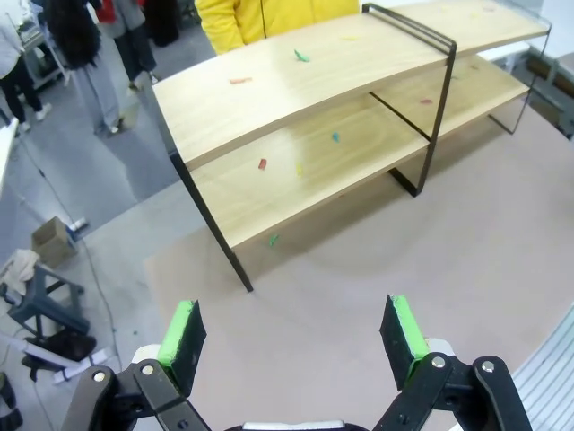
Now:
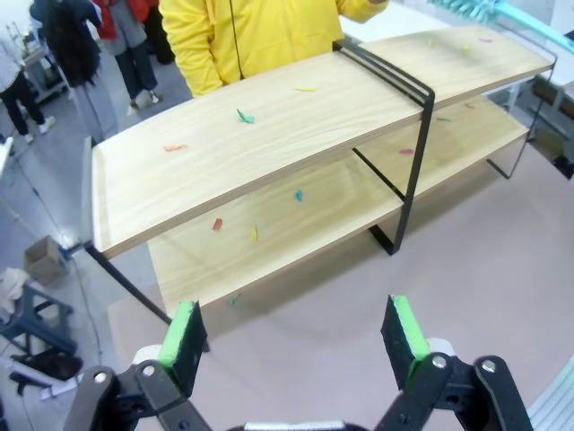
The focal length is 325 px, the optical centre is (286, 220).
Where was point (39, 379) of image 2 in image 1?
[52, 361]
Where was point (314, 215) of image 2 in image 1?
[352, 152]
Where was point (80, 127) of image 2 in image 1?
[79, 111]
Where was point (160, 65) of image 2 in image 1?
[158, 48]
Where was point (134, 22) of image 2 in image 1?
[133, 5]
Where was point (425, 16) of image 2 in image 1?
out of view
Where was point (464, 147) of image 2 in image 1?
[474, 100]
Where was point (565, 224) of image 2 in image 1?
[565, 174]
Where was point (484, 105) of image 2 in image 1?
[488, 67]
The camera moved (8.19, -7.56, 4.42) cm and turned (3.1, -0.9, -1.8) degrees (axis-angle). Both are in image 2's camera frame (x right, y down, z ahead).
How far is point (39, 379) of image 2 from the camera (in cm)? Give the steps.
Same point in image 1: (52, 361)
Lens distortion: too large to triangulate
Estimated depth ≈ 114.2 cm
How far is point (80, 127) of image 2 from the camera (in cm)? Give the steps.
Same point in image 1: (79, 111)
Lens distortion: too large to triangulate
Estimated depth ≈ 295.1 cm
